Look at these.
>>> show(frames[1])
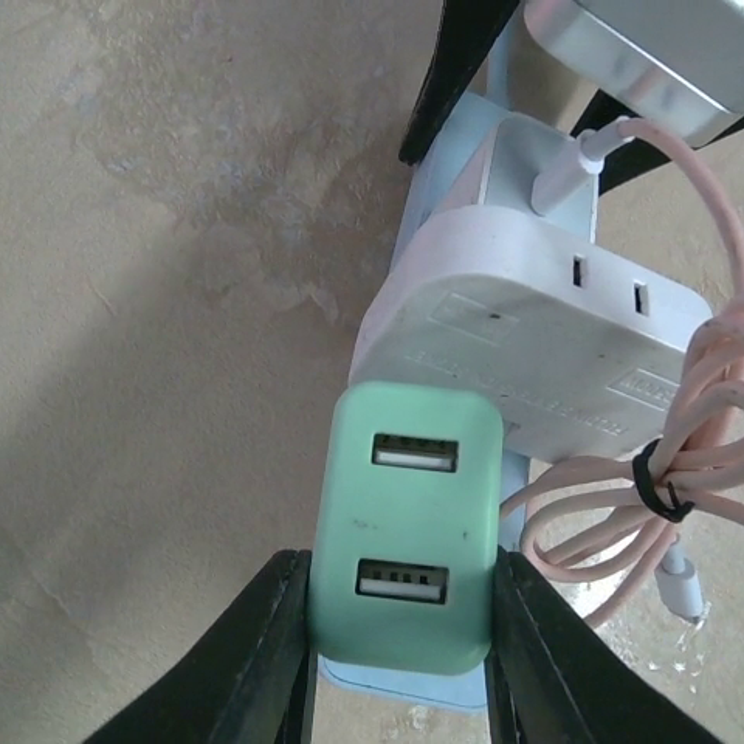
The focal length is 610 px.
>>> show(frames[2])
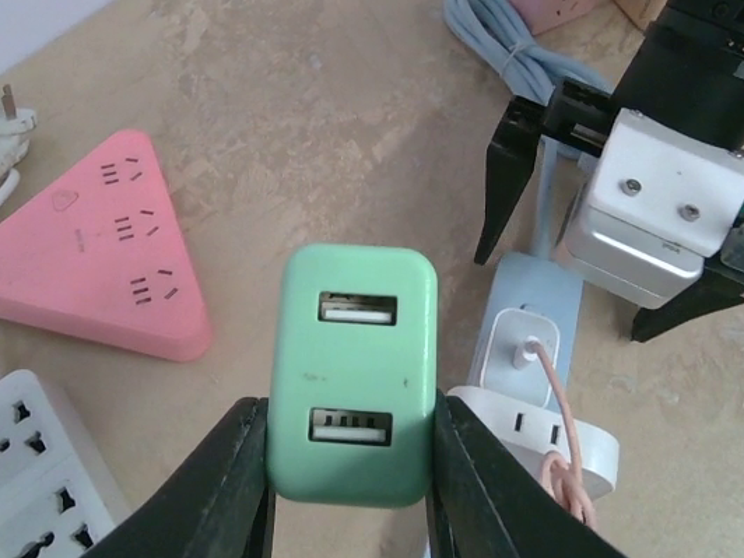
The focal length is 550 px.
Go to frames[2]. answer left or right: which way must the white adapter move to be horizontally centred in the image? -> right
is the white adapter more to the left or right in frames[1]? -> right
